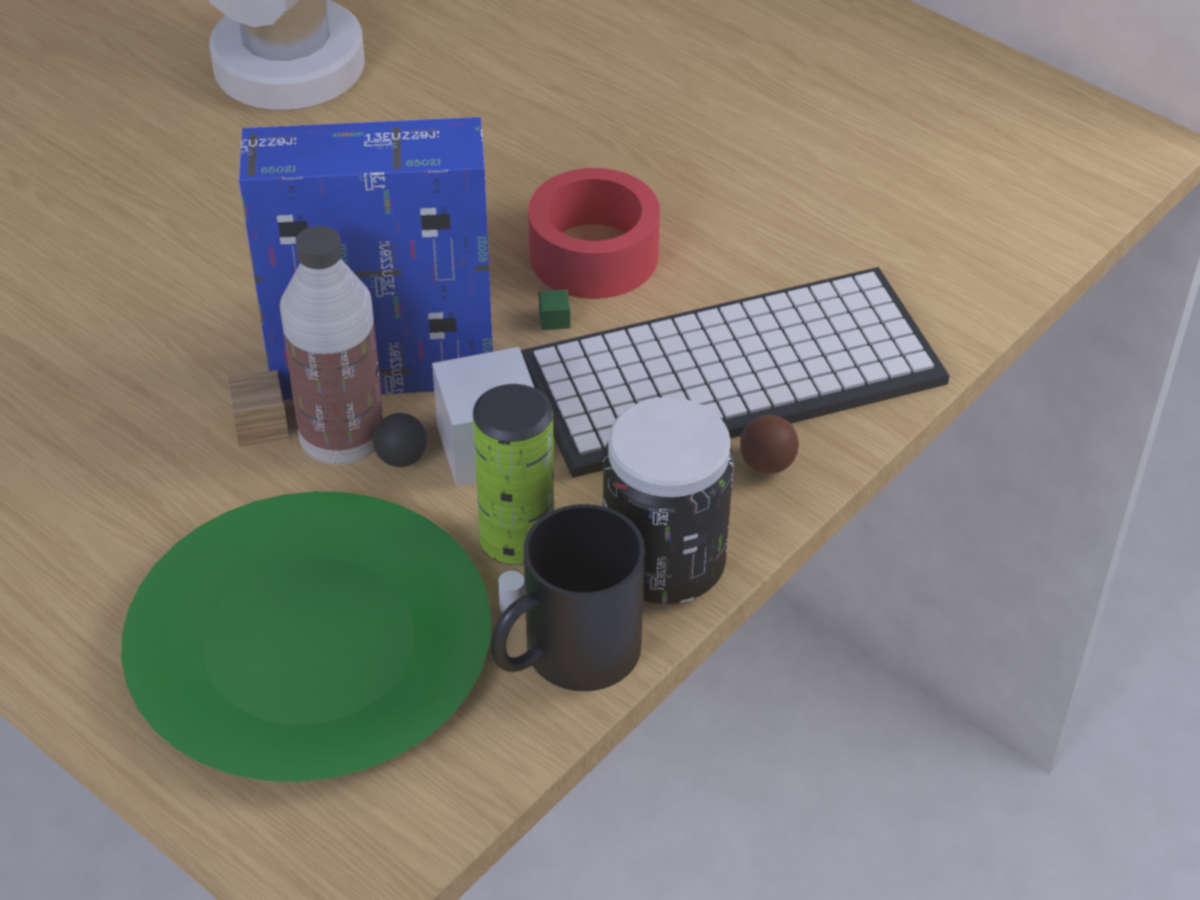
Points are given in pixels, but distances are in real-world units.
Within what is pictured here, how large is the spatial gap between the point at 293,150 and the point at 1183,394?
1806 mm

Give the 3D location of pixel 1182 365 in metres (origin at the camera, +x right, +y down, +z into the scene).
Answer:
(0.832, -0.121, 2.926)

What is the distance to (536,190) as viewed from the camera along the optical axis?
1640mm

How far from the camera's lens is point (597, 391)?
153.2 centimetres

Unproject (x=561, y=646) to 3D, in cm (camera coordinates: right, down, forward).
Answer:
(-2.5, 12.7, 132.9)

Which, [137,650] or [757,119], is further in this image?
[757,119]

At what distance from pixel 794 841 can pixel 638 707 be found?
107.7cm

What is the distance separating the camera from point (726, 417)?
1.514 m

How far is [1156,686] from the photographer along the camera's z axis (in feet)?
8.321

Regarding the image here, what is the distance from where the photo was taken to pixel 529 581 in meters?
1.311

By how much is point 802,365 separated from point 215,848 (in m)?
0.573

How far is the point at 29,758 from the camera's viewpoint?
2.454m

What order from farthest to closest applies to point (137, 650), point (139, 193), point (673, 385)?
point (139, 193) > point (673, 385) > point (137, 650)

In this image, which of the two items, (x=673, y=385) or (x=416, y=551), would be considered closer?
(x=416, y=551)

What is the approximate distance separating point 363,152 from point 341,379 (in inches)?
6.25

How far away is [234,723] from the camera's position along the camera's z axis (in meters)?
1.331

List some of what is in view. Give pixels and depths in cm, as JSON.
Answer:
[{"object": "block", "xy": [554, 310], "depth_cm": 158.2}, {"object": "box", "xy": [385, 230], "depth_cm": 143.1}]

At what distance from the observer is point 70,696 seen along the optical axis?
1.355 meters
